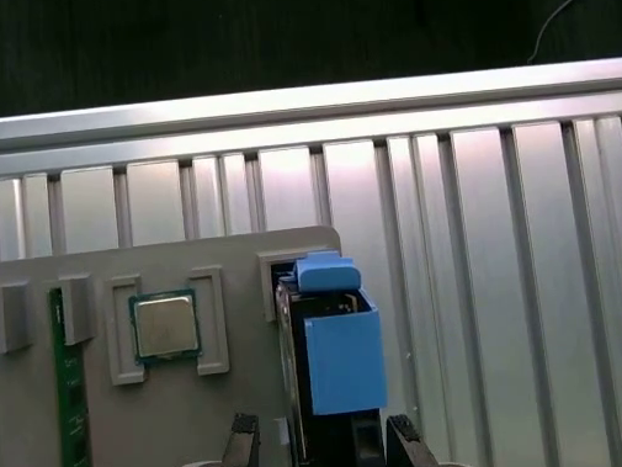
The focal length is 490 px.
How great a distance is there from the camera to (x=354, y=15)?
43.69 inches

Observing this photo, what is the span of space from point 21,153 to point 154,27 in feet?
2.990

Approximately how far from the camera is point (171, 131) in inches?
11.57

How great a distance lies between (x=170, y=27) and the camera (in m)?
1.075

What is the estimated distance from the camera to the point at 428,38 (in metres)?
1.118

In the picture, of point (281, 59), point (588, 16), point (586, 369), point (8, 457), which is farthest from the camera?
point (588, 16)

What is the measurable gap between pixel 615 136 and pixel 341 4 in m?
0.933

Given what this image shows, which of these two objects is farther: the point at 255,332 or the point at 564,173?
the point at 564,173

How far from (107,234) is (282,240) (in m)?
0.103

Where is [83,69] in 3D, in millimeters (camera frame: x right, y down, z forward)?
(-508, -365, 1051)

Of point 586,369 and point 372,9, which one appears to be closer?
point 586,369

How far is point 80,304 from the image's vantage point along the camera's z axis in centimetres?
26.1

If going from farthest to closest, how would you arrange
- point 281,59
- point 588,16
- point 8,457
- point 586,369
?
point 588,16
point 281,59
point 586,369
point 8,457

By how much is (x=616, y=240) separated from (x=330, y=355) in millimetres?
254

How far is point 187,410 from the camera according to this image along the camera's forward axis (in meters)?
0.274

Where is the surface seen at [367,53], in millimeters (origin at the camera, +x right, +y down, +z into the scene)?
(128, -409, 1103)

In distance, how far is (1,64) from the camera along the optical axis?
1.039m

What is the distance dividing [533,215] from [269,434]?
206 mm

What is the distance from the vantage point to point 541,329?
0.299 m

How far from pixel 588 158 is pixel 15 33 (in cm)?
118.5

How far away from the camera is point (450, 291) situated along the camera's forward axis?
297 millimetres

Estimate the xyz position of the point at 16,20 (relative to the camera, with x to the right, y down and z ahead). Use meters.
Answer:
(-0.662, -0.479, 1.048)

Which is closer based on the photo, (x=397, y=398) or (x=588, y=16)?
(x=397, y=398)
